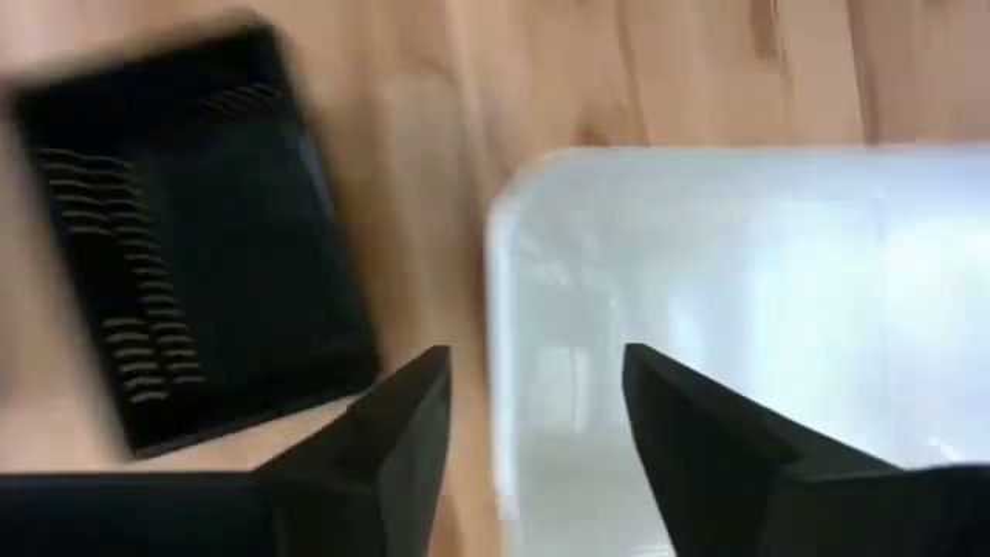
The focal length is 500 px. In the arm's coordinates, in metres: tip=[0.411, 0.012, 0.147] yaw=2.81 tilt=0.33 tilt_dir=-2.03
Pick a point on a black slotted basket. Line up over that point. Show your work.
Black slotted basket: at (170, 246)
Going straight down, the gripper lands at: (505, 312)
Offset right in the image ≈ -0.171 m
Offset up in the image ≈ 0.034 m
Image right, in the arm's axes = (cos(yaw), sin(yaw)) = (cos(2.81), sin(2.81)) = (-0.946, 0.326)
Image up, in the arm's axes = (-sin(yaw), cos(yaw)) = (-0.326, -0.946)
Move = offset right × image right + offset up × image up = -0.171 × (-0.946, 0.326) + 0.034 × (-0.326, -0.946) = (0.151, -0.088) m
New position = tip + move = (0.411, 0.012) + (0.151, -0.088) = (0.562, -0.076) m
Distance to move = √(0.151² + (-0.088)²) = 0.175 m
Already lined up (within 0.02 m)? 0.175 ≥ 0.02, so no
